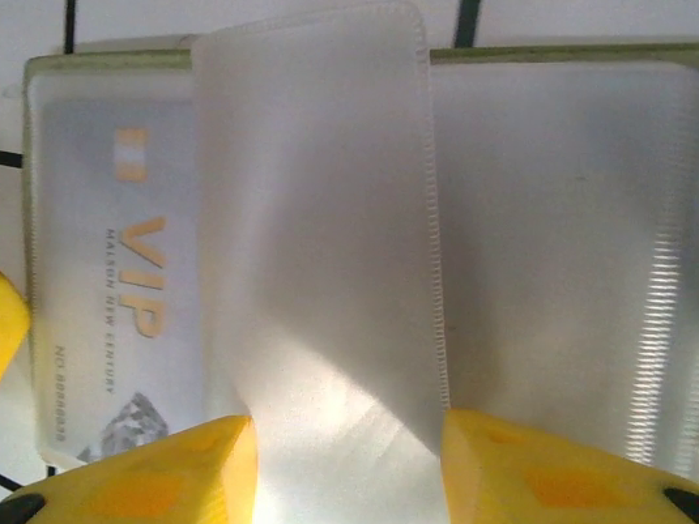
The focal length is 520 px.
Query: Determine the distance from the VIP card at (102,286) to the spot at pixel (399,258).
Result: 0.070 m
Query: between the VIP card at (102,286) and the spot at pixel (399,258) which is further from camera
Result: the VIP card at (102,286)
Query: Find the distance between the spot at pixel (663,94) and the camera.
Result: 0.076 m
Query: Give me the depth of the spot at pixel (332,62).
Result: 0.087 m
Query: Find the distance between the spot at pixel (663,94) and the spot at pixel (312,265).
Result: 0.061 m
